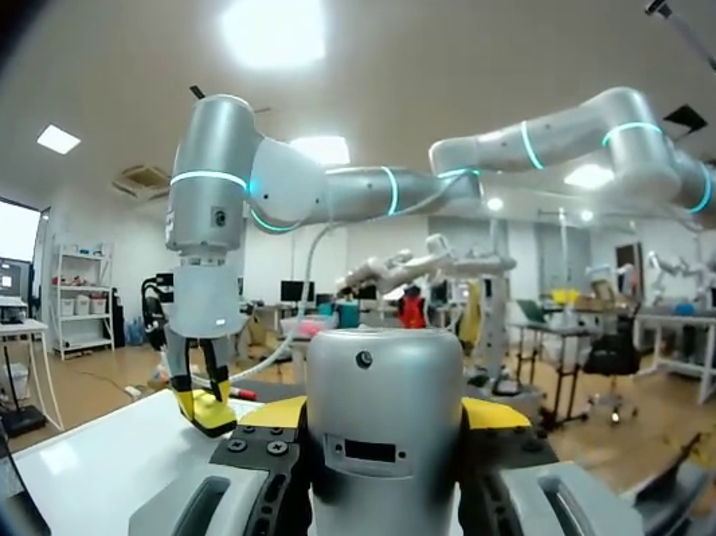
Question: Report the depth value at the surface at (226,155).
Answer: Estimated at 285 millimetres.

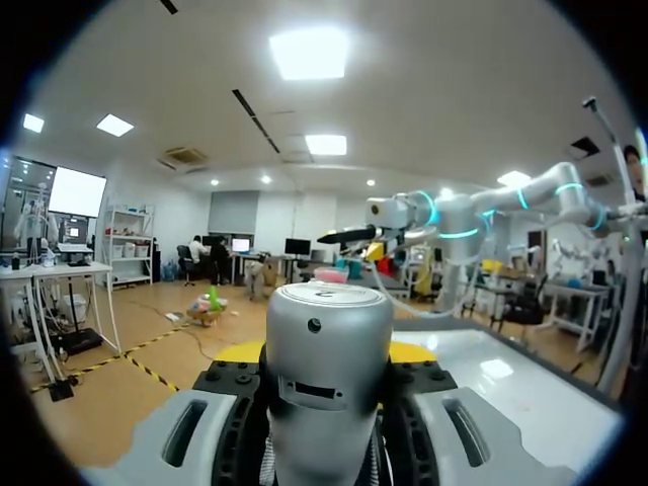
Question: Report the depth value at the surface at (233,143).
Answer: Estimated at 2923 millimetres.

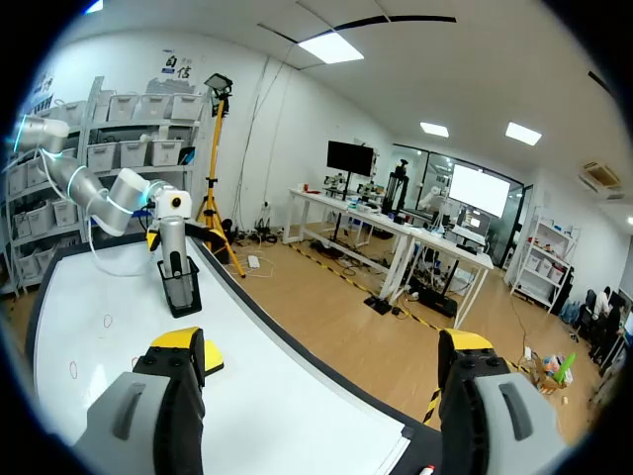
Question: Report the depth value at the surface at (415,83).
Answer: Estimated at 2173 millimetres.

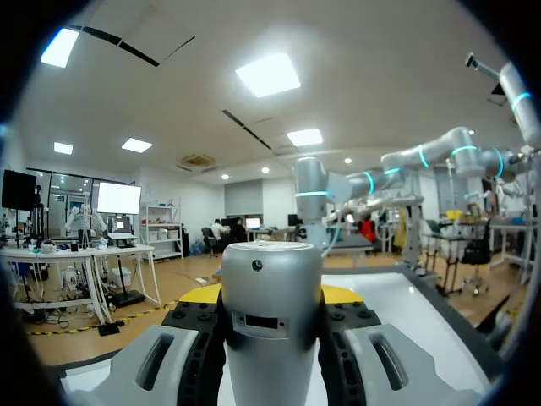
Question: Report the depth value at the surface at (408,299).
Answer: Estimated at 366 millimetres.

